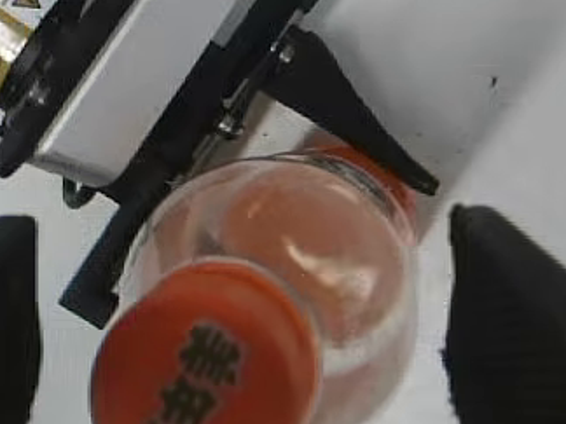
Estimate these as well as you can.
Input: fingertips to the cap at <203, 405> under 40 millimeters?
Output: Yes.
